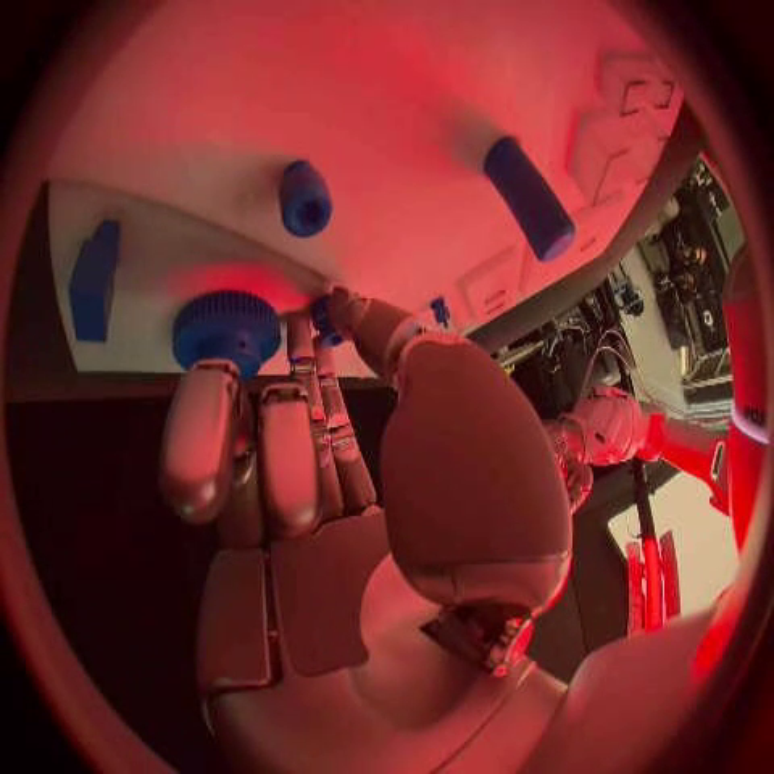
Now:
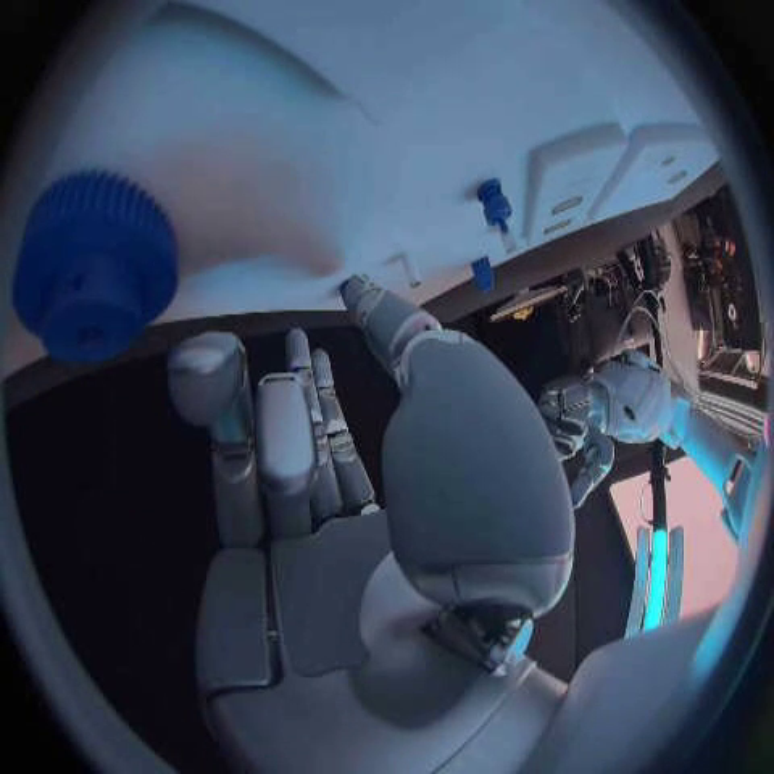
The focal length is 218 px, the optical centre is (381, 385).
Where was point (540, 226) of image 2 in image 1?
[481, 312]
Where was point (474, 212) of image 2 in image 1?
[431, 314]
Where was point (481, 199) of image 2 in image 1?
[433, 307]
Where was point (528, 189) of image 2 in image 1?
[464, 295]
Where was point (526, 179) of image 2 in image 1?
[460, 292]
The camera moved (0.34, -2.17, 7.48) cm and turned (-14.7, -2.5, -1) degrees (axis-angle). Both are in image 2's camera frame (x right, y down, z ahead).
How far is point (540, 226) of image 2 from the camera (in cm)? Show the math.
Same point in image 1: (481, 312)
Lens distortion: too large to triangulate
Depth ≈ 12.3 cm
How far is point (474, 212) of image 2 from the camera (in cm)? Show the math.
Same point in image 1: (431, 314)
Lens distortion: too large to triangulate
Depth ≈ 10.5 cm
